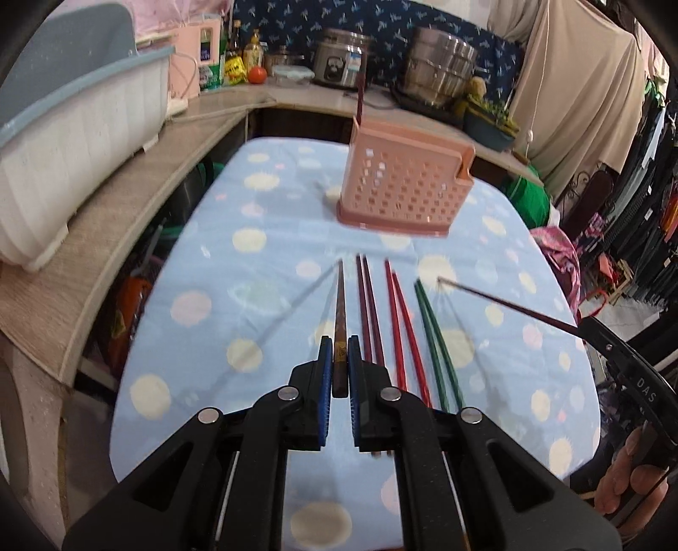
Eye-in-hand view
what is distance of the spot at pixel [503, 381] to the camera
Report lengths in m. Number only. 0.255
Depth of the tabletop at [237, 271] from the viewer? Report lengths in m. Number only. 0.288
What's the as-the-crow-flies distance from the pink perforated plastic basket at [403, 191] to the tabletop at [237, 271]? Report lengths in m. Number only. 0.233
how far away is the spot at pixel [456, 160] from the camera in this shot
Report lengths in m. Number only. 0.287
